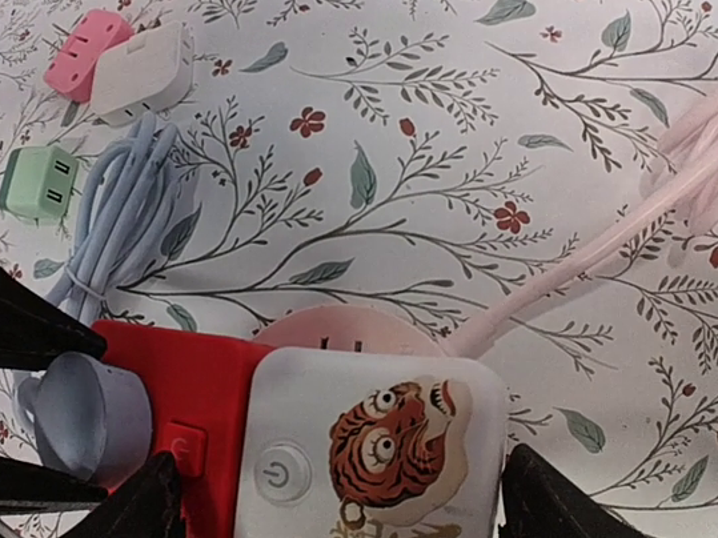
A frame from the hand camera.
With respect to the green adapter, does a rightward slide of the gripper in the camera image move it away from it or toward it?
Answer:
away from it
If a grasp were aimed at the exact centre of this view, on which side of the green adapter would the gripper close, left or right?
Answer:
right
